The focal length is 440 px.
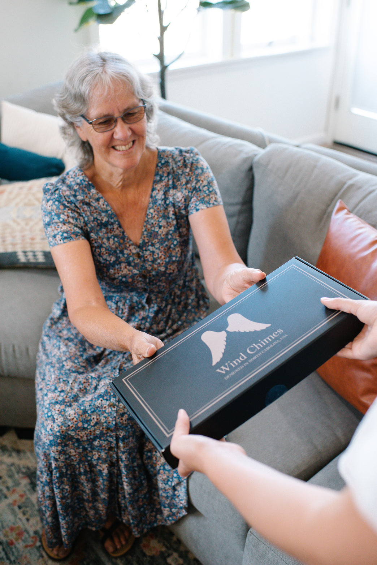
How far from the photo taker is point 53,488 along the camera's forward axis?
3.88ft

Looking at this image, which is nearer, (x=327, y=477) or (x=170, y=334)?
(x=327, y=477)

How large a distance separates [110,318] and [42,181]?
0.95 m

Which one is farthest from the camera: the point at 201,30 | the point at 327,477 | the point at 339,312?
the point at 201,30

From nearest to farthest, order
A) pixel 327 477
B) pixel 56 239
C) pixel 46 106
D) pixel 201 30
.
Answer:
1. pixel 327 477
2. pixel 56 239
3. pixel 46 106
4. pixel 201 30

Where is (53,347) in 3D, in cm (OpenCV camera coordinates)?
(-41, 20, 133)

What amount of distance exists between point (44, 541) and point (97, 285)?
2.67ft

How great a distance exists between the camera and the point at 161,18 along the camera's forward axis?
241cm

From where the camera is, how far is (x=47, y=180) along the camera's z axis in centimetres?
181

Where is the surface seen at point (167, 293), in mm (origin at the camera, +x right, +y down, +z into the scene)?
(-67, 37, 1409)

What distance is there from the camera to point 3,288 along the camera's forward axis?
5.46 ft

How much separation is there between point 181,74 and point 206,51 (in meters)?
0.46

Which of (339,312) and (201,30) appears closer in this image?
(339,312)

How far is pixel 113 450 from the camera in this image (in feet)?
3.76

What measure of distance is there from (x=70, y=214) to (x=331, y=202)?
77 cm

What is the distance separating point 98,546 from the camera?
1.33 meters

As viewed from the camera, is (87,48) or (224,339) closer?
(224,339)

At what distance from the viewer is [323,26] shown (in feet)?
12.8

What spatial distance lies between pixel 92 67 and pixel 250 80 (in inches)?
113

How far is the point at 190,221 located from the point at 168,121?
0.76 m

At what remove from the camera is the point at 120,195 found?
4.35 feet

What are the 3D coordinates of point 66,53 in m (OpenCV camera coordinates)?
(-0.78, -1.46, 2.78)

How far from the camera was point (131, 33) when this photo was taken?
316 centimetres
